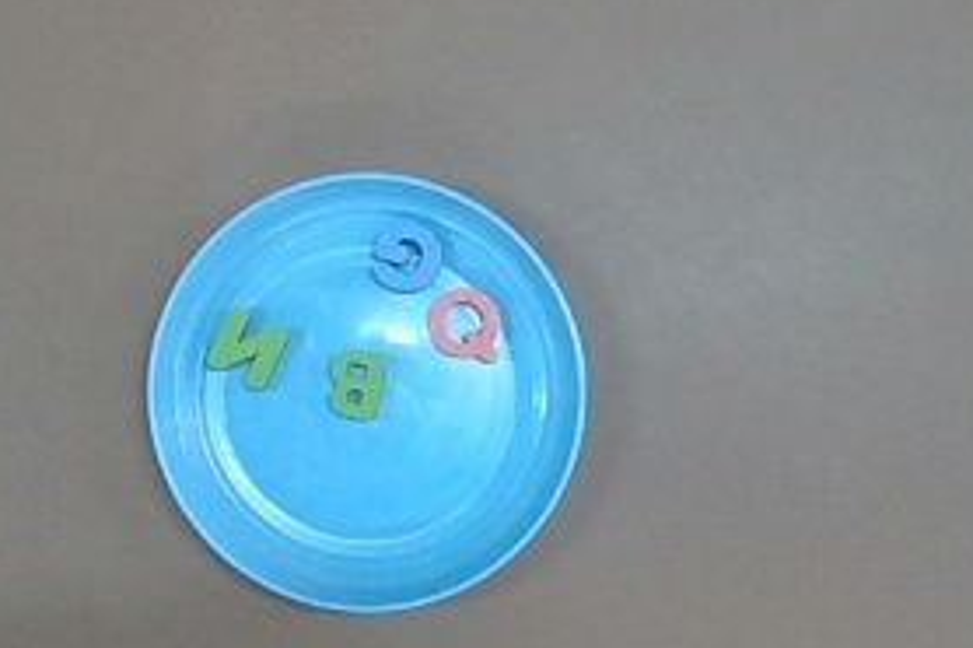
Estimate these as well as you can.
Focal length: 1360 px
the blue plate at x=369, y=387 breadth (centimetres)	20
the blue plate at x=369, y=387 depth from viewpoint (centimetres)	63
